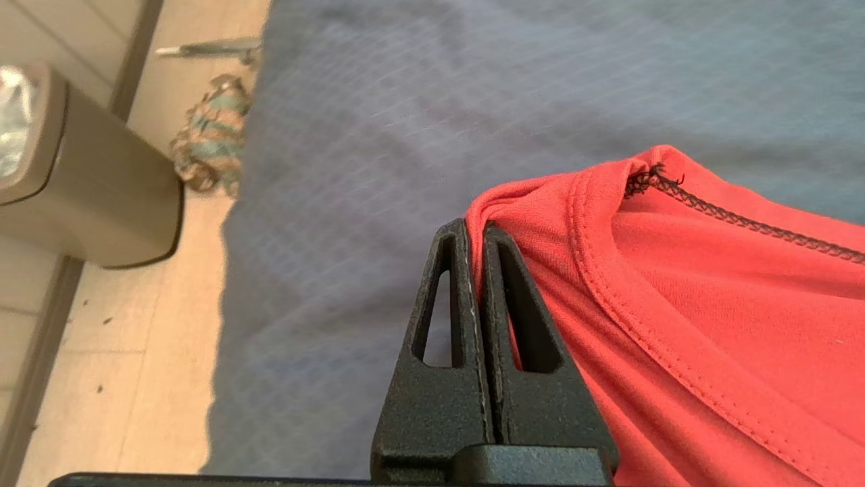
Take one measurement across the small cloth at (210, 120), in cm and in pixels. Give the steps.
Physical span ≈ 25.4 cm
Opposite edges: (201, 191), (216, 78)
Span in the image = √((216 − 201)² + (191 − 78)²) = 114 px
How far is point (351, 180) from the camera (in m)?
0.167
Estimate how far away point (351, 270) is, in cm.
15.6
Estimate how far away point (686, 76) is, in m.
0.161
